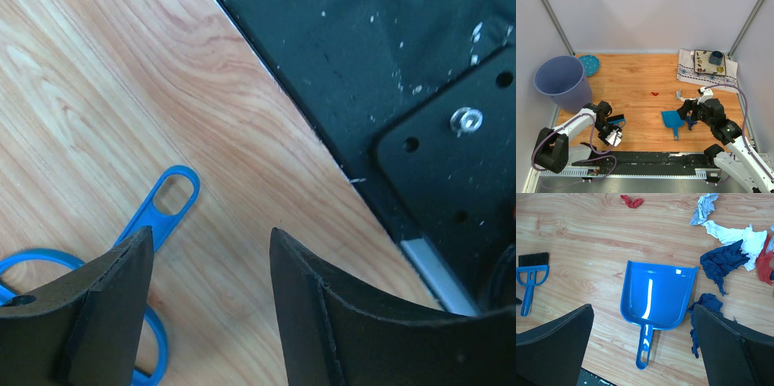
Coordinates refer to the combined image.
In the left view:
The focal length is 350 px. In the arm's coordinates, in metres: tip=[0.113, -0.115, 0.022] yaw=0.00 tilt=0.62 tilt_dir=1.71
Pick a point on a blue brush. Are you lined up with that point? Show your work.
Blue brush: at (165, 197)
Going straight down, the gripper lands at: (215, 221)
Offset right in the image ≈ -0.024 m
Offset up in the image ≈ 0.011 m
Image right, in the arm's axes = (cos(yaw), sin(yaw)) = (cos(0.00), sin(0.00)) = (1.000, 0.000)
Image up, in the arm's axes = (-sin(yaw), cos(yaw)) = (0.000, 1.000)
Move = offset right * image right + offset up * image up = -0.024 * (1.000, 0.000) + 0.011 * (0.000, 1.000) = (-0.024, 0.011) m
Goal = tip + move = (0.113, -0.115) + (-0.024, 0.011) = (0.089, -0.104) m
Distance to move = sqrt((-0.024)^2 + 0.011^2) = 0.026 m
Lined up (within 0.02 m)? 0.026 >= 0.02, so no
